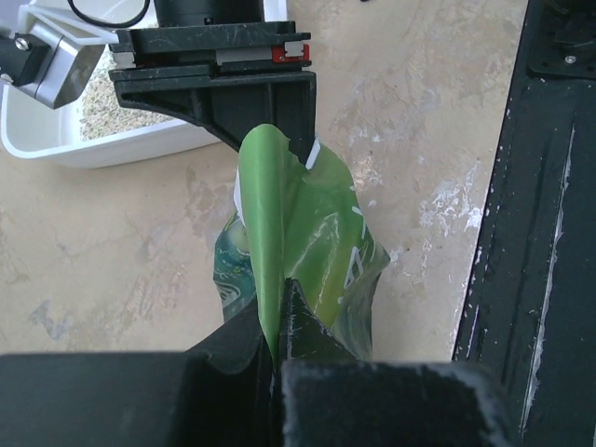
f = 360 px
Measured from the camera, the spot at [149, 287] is 16.2 inches away.
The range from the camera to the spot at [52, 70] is 7.6 inches.
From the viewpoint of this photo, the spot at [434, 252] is 14.0 inches away.
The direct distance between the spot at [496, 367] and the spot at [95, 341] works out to 16.3 inches.
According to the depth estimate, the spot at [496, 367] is 12.3 inches from the camera.
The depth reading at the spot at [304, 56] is 7.4 inches.
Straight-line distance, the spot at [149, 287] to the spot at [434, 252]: 12.3 inches.
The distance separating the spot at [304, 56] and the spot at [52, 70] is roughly 5.3 inches.
